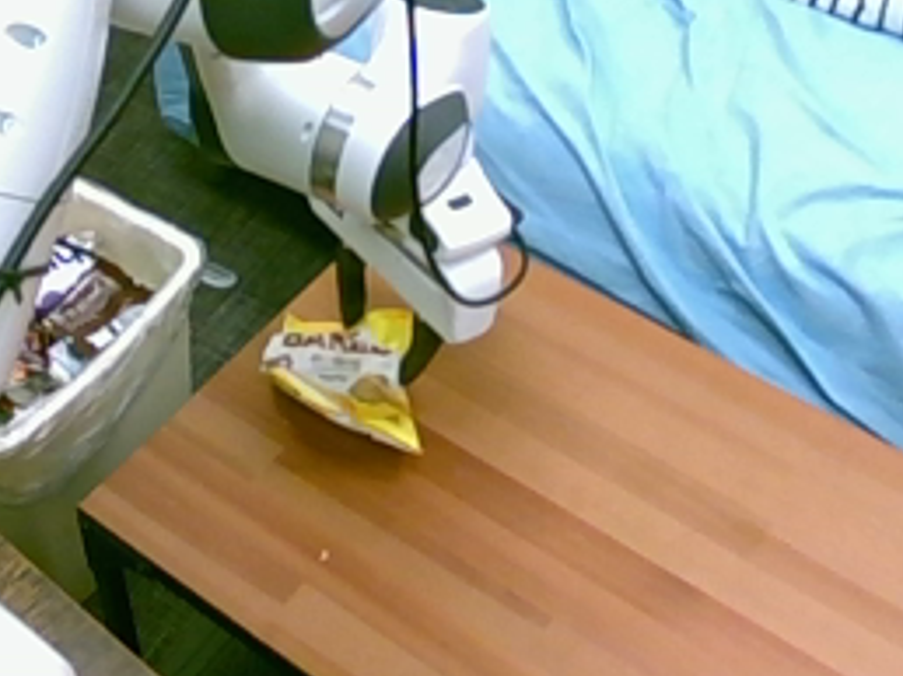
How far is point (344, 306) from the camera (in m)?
1.17
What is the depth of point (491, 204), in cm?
99.6
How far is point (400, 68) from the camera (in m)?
0.89
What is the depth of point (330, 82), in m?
0.89
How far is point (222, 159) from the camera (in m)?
0.93
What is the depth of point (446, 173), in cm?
91.0
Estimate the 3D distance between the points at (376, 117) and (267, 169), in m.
0.09
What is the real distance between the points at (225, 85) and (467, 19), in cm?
17.2
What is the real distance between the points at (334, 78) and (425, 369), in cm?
31.5
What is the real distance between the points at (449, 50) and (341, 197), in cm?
12.2
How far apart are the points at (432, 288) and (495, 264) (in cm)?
5.3
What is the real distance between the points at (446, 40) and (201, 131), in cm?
17.5
